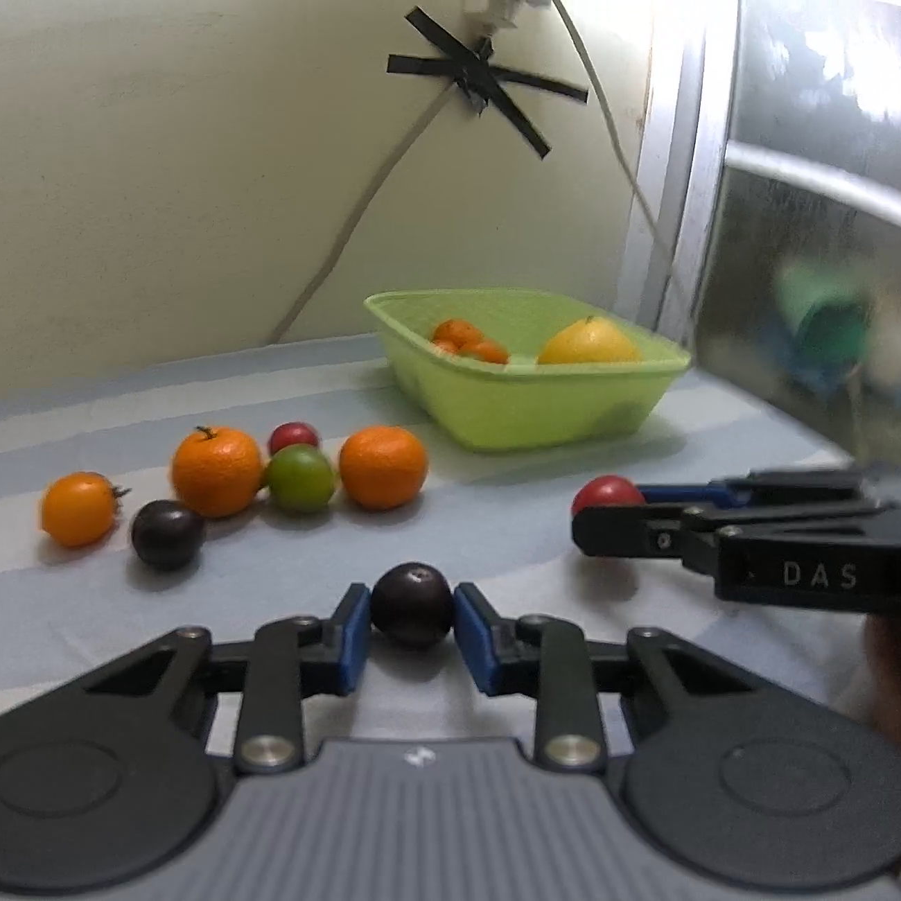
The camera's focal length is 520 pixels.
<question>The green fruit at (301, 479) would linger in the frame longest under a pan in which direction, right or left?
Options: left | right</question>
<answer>left</answer>
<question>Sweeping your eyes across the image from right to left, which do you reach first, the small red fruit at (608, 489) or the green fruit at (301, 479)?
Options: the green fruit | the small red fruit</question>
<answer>the small red fruit</answer>
